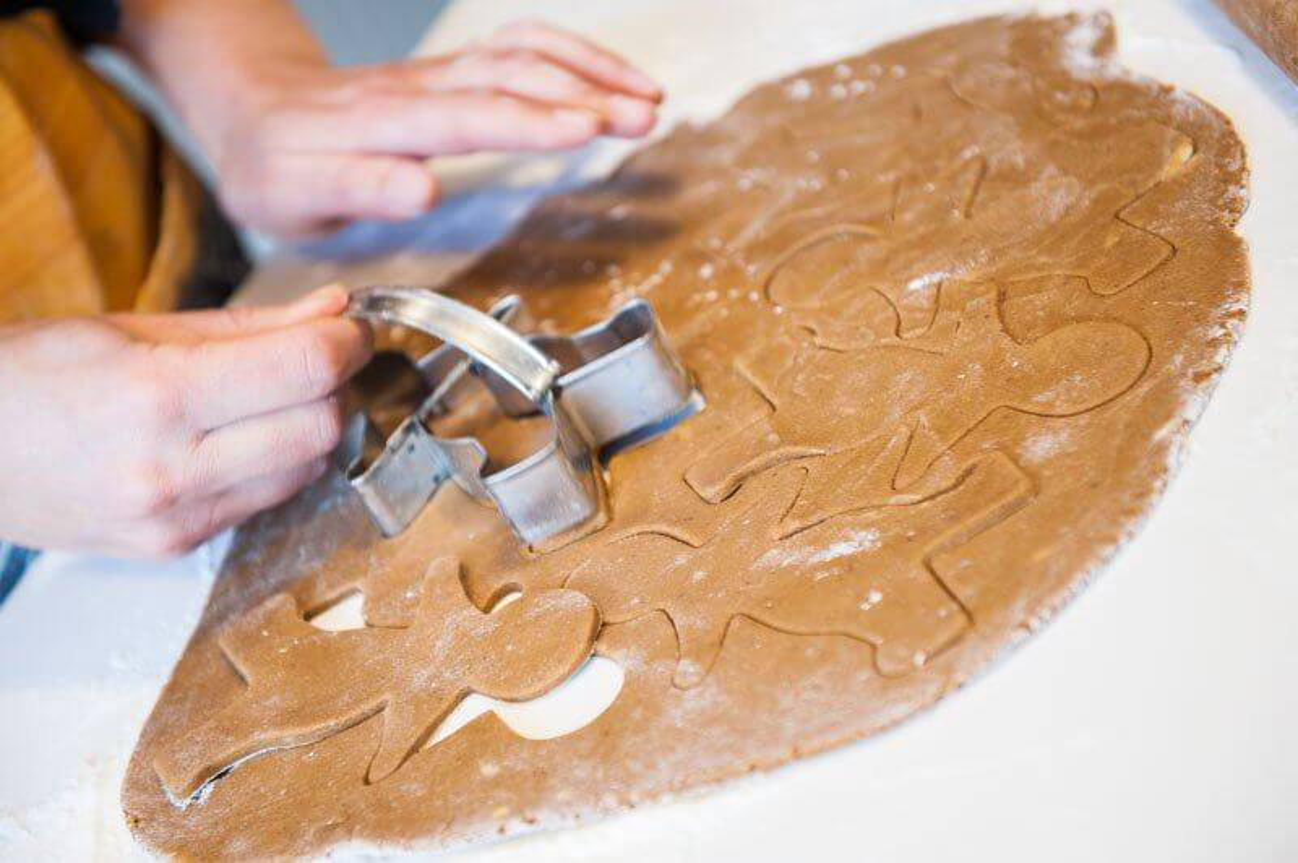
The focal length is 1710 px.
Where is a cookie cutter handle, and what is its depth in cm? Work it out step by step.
Pixel: (461, 333)
Edges: (359, 287), (555, 377)
Apparent size = sqrt((555 - 359)**2 + (377 - 287)**2) = 216 px
Real size ~ 5.9 cm
Depth = focal length * real size / apparent size = 1710 * 5.9 / 216 = 46.7 cm
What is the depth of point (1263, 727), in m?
0.38
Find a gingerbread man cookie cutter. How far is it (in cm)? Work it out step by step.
Pixel: (523, 383)
Edges: (351, 448), (691, 380)
Apparent size = sqrt((691 - 351)**2 + (448 - 380)**2) = 347 px
Real size ~ 9.7 cm
Depth = focal length * real size / apparent size = 1710 * 9.7 / 347 = 47.8 cm
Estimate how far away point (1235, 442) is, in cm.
41.9
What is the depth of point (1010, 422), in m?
0.44
